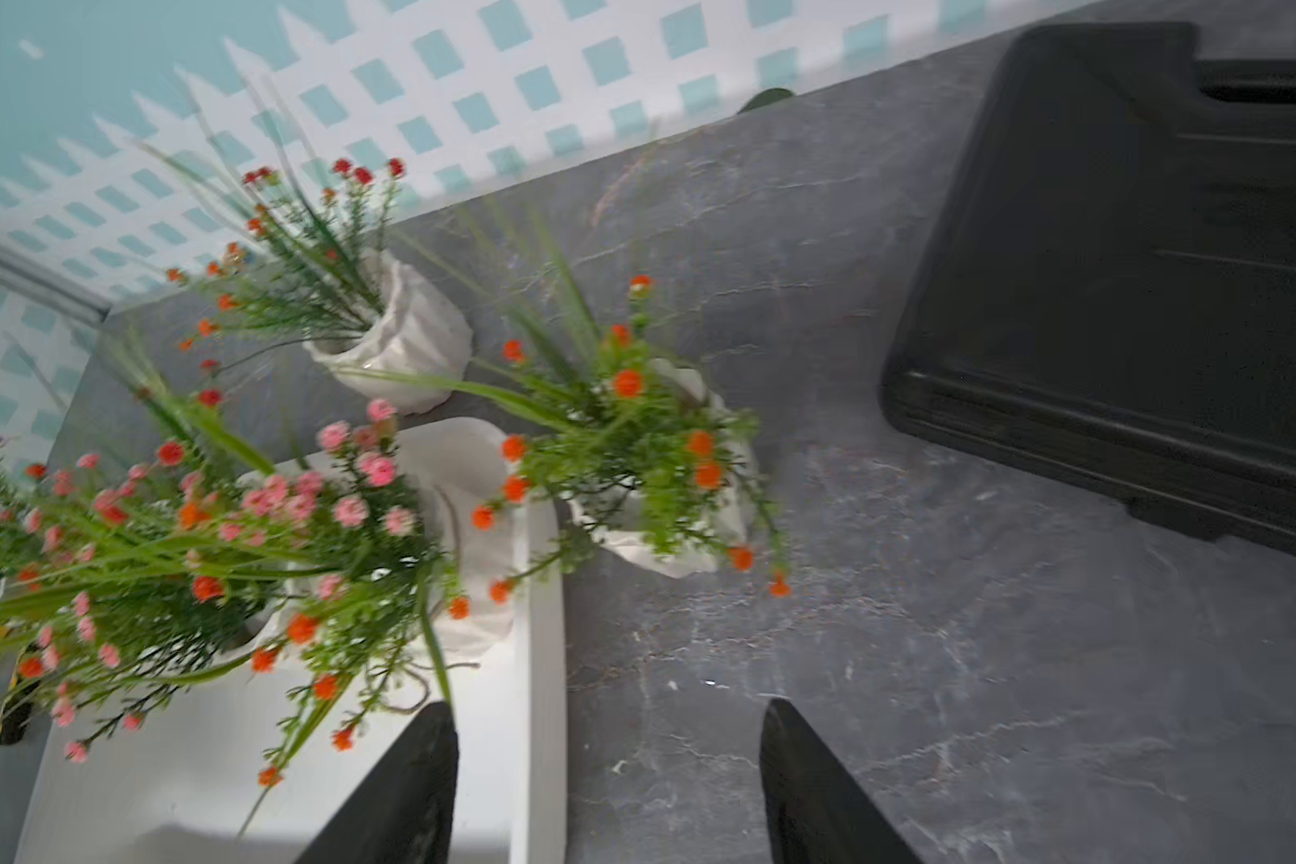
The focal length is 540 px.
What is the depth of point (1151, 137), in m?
0.218
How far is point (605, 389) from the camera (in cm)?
18.6
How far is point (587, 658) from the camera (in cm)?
30.2
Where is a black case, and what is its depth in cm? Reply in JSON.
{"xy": [1146, 333], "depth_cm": 19.8}
